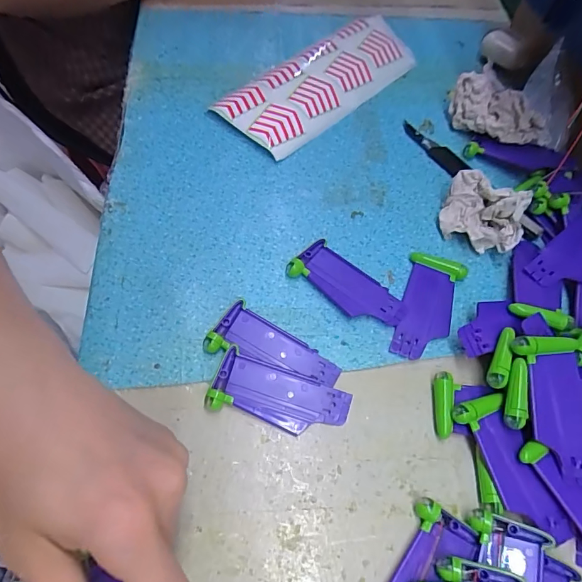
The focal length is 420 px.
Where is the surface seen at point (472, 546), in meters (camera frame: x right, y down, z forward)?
(0.106, 0.149, 0.242)

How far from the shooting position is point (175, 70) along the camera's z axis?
0.434 m

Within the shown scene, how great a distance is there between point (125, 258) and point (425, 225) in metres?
0.247

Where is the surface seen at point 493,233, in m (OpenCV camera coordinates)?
(0.162, -0.046, 0.342)

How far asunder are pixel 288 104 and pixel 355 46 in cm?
10.9

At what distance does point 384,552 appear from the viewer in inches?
9.55

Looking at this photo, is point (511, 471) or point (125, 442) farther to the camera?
point (511, 471)

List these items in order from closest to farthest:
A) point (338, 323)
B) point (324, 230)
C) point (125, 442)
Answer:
point (125, 442), point (338, 323), point (324, 230)

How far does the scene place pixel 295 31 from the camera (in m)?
0.477

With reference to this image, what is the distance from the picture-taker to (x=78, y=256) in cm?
54.2

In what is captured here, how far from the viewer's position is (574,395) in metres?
0.269

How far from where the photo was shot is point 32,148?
572 mm

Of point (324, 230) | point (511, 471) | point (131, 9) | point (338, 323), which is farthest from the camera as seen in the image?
point (131, 9)

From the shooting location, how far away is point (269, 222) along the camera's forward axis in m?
0.352

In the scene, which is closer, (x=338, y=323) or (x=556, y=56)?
(x=338, y=323)

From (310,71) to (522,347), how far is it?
1.043 feet

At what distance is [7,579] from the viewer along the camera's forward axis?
322 millimetres

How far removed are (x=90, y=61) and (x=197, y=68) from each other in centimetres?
18.8

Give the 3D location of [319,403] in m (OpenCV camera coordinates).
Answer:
(0.019, 0.075, 0.279)

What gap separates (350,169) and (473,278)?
0.144 m

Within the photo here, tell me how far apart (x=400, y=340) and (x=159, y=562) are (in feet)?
0.698

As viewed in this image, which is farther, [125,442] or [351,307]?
[351,307]

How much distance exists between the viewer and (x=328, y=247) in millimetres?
342
